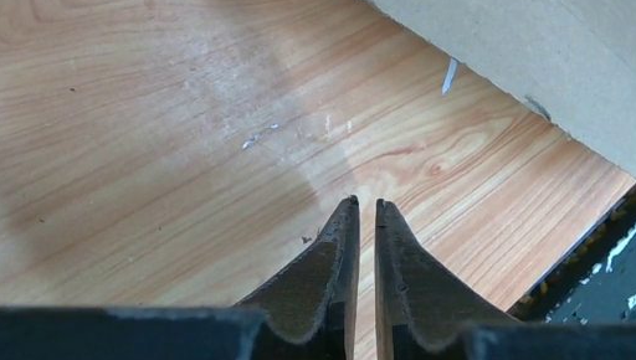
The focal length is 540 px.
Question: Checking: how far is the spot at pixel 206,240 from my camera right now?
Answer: 15.6 cm

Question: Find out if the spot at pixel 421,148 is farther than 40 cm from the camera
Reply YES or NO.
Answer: NO

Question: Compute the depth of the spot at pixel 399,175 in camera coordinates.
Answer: 18.3 cm

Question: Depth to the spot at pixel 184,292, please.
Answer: 15.5 cm

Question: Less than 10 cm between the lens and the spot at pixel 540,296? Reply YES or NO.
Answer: NO

